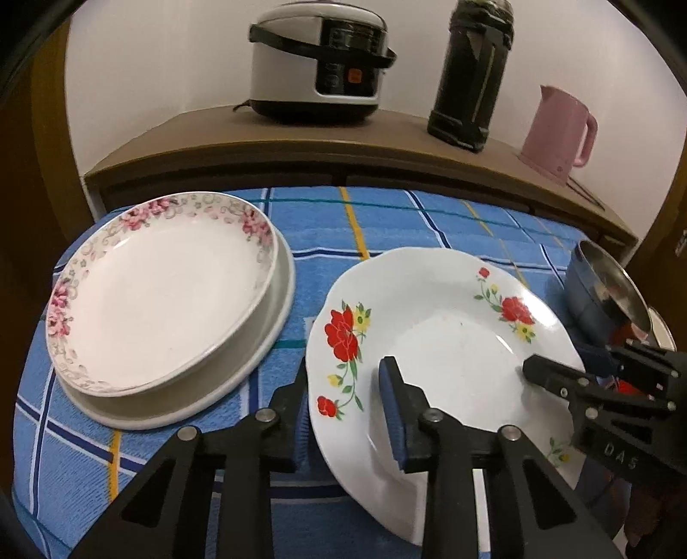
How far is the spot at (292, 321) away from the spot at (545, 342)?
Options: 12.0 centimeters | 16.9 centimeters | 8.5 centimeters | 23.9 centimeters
16.9 centimeters

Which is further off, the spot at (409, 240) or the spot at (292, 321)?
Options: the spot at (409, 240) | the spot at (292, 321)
the spot at (409, 240)

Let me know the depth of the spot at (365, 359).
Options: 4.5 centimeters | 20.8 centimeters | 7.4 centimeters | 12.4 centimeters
12.4 centimeters

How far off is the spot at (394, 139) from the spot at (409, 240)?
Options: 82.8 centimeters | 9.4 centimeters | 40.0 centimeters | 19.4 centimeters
19.4 centimeters

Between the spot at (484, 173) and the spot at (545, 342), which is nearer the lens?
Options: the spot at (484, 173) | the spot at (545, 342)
the spot at (545, 342)

